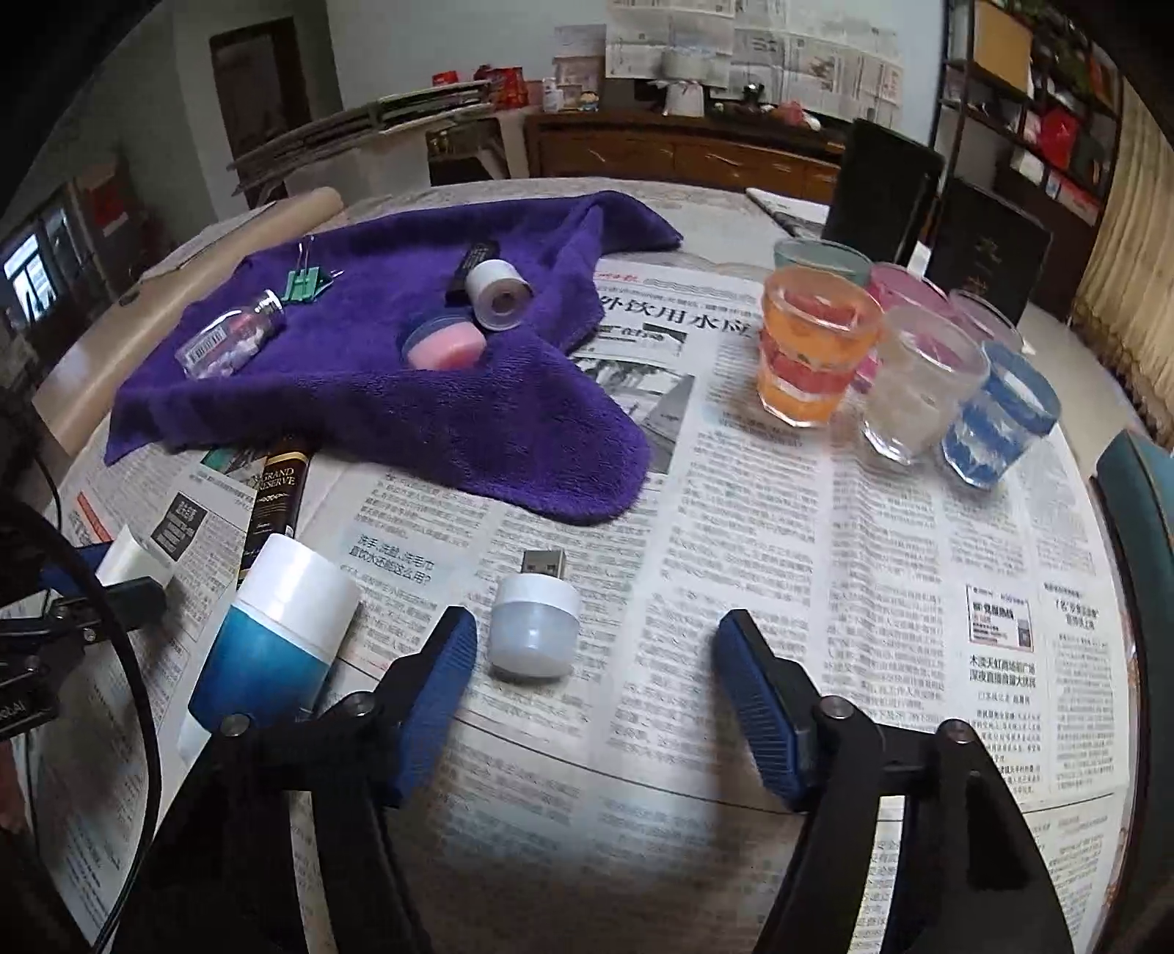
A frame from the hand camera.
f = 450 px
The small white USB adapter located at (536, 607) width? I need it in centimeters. 2.3 cm
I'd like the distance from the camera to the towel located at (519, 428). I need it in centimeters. 14.3 cm
